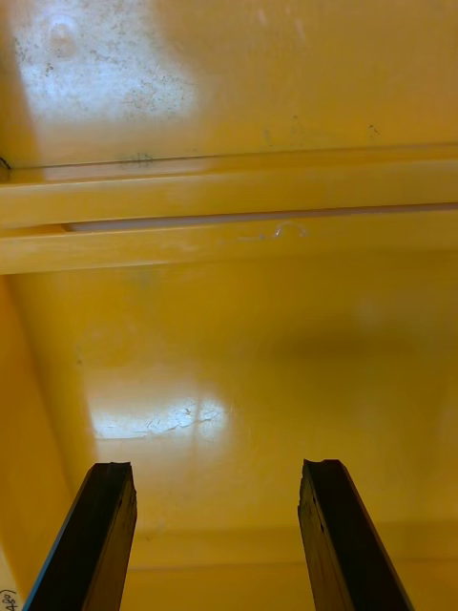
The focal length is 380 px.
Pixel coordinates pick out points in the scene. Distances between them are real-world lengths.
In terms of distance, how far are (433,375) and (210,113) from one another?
203 mm

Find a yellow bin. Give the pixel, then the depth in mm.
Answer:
(229, 334), 225 mm

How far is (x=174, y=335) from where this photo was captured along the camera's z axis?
0.742ft

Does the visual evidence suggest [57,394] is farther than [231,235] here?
Yes

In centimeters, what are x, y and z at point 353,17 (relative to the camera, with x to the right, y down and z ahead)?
(6.1, -12.6, 16.8)

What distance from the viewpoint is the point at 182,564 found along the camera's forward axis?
298 millimetres

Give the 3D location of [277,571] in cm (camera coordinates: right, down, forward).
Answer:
(4.5, 21.8, 29.4)

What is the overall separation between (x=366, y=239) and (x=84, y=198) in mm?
105

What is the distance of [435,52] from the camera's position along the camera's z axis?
17.2 cm

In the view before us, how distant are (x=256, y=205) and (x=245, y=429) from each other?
16.7 cm

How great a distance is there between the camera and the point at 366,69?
0.574 feet

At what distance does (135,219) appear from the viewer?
0.14m

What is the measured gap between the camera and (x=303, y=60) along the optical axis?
0.17 metres

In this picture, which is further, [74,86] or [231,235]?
[74,86]

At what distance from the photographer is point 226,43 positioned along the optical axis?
0.567ft

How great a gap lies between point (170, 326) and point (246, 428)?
8.8cm

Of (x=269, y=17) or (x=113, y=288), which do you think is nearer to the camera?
(x=269, y=17)

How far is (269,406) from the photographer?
243 mm
